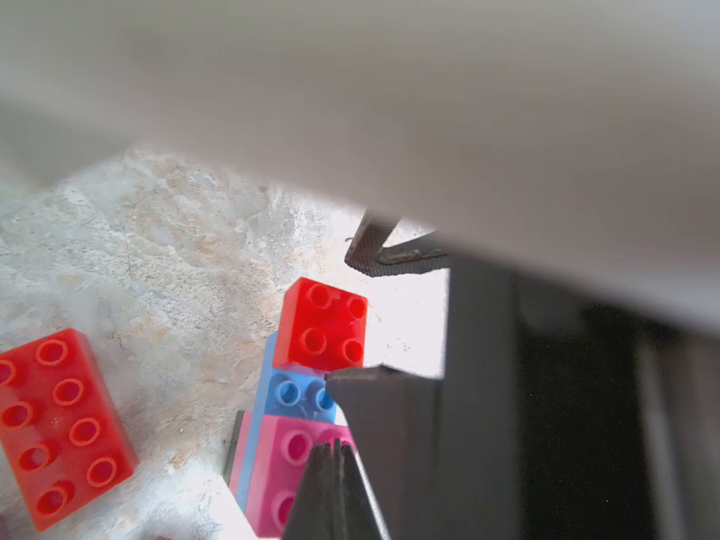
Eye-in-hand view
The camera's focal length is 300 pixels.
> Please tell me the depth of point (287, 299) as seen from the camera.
11.4 cm
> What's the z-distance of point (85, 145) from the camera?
14.1 cm
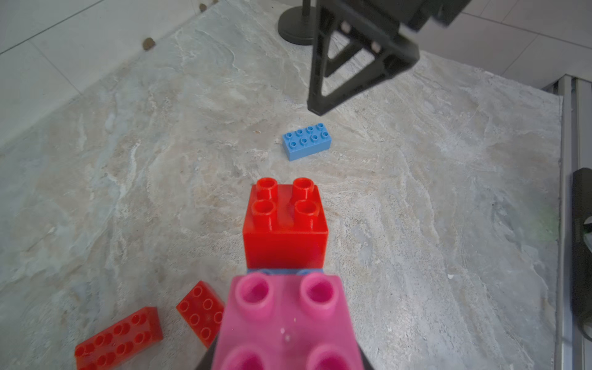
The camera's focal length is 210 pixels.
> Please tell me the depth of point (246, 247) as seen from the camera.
7.7 cm
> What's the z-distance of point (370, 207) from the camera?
25.8 cm
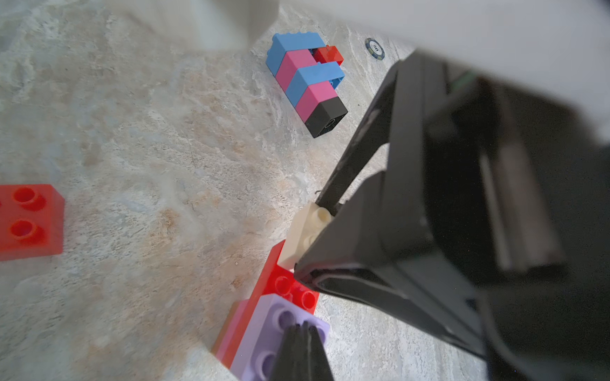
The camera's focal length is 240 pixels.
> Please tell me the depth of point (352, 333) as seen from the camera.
18.3 cm
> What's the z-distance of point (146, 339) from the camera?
12.2 cm
